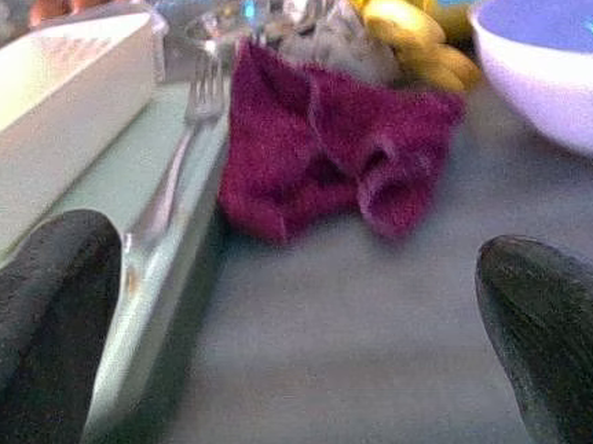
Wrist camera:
Input: Does a 70 mm opening suffice to grasp the red cloth seen at (332,145) across its width?
Output: no
Input: Estimate the distance from the camera to the red cloth seen at (332,145). Use millimetres. Number only.
Output: 265
